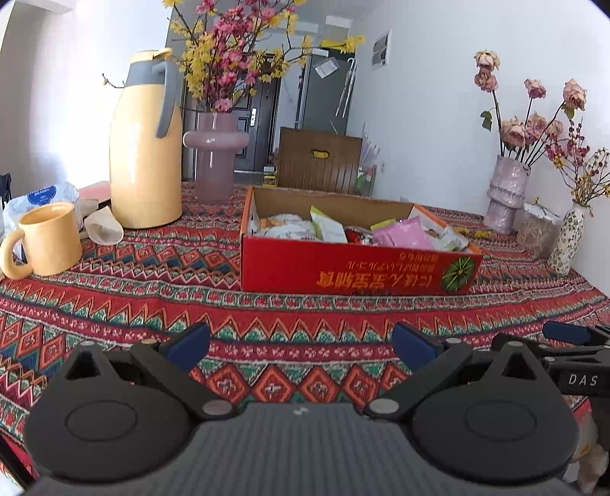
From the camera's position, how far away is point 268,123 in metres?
4.397

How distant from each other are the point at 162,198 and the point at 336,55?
310.5 centimetres

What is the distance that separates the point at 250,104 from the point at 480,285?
4.744m

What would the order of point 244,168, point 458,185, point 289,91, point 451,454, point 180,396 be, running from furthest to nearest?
point 244,168
point 289,91
point 458,185
point 180,396
point 451,454

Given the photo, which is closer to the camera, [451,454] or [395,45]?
[451,454]

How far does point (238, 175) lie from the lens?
14.036ft

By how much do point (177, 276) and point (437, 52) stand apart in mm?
1732

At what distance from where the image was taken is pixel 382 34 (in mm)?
1866

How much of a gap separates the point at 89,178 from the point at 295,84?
10.677 ft

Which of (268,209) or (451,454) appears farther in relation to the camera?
(268,209)

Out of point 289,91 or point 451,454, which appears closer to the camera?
point 451,454

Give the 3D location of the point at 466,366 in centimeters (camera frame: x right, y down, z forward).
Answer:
(5.4, 3.7, 7.7)

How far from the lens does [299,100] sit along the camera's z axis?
2859 mm

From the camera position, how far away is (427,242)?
0.367 m

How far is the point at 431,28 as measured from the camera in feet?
3.893

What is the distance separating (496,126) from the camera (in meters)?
0.870

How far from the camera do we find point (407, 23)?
4.745ft

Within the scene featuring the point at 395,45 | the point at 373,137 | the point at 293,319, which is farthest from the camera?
the point at 373,137

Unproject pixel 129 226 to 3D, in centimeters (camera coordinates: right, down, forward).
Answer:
(-29.5, -4.8, 42.4)

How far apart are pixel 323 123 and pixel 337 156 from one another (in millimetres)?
1939

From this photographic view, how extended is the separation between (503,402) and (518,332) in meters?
0.348

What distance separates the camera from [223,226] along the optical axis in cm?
48.0

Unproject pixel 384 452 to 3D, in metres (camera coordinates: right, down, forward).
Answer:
(0.016, 0.039, 0.044)
